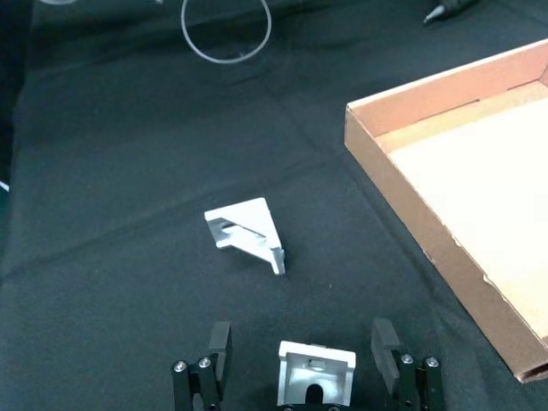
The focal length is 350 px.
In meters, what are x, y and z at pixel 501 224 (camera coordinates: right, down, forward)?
(0.155, 0.013, 0.237)

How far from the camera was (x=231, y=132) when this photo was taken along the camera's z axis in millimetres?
319

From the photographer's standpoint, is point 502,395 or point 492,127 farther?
point 492,127

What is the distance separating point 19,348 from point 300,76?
0.323 metres

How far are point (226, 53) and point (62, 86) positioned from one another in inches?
7.23

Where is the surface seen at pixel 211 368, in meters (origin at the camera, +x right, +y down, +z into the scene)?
(-0.024, 0.062, 0.131)

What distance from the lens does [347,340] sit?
0.203 m

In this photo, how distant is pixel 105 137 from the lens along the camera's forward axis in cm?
33.0

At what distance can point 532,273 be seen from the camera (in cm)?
21.4

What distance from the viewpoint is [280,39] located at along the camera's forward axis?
406 mm

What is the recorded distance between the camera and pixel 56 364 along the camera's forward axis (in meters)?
0.210

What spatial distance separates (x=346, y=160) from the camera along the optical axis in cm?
28.5

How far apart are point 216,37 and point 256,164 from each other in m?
0.212

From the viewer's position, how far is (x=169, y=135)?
32.4cm

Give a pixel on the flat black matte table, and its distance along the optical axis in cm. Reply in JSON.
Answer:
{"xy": [98, 262], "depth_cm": 25.0}

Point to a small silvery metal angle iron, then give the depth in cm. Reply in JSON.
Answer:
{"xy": [316, 376], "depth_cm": 18.2}

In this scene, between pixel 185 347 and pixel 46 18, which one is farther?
pixel 46 18

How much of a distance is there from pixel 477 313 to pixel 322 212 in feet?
0.377

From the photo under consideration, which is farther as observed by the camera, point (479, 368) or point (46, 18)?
point (46, 18)
